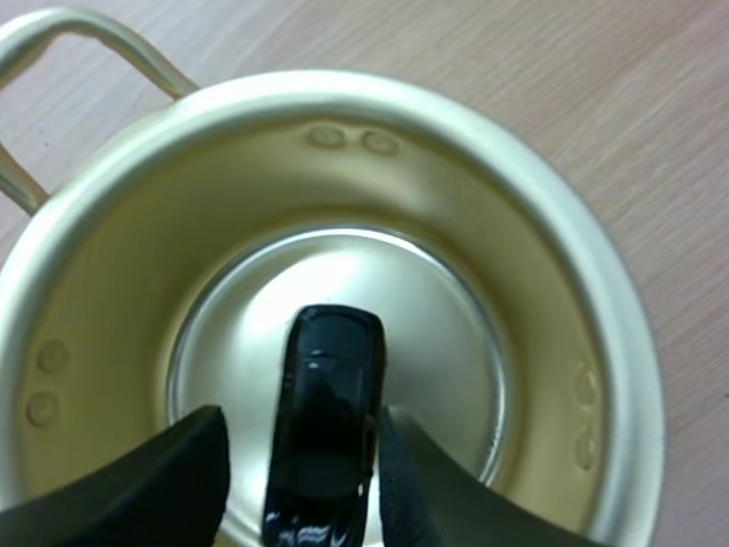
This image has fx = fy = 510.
[INFO] sensor-to-point at (682, 105) distance: 190 mm.
[INFO] the car distance from viewpoint: 117 mm.
